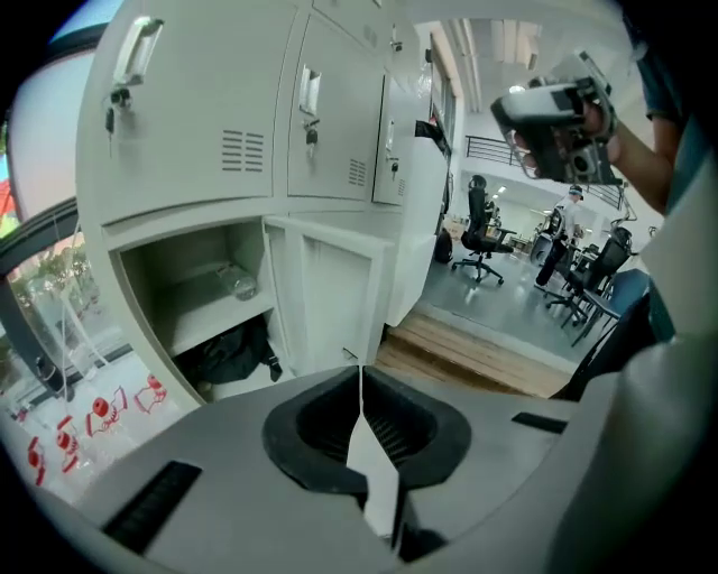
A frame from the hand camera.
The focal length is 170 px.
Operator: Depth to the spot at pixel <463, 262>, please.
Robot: 2.0 meters.
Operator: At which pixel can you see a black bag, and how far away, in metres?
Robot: <233, 354>, 0.4 meters
